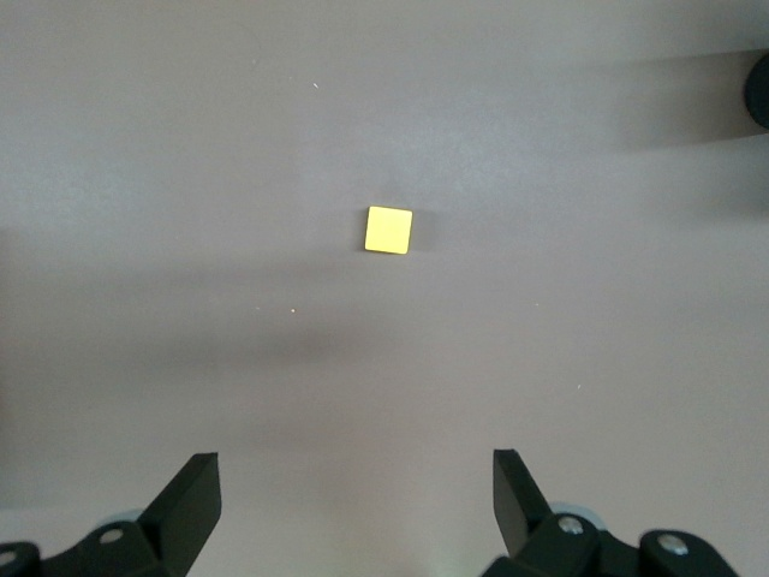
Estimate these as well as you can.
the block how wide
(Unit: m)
~0.050 m

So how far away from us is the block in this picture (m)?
~0.541 m

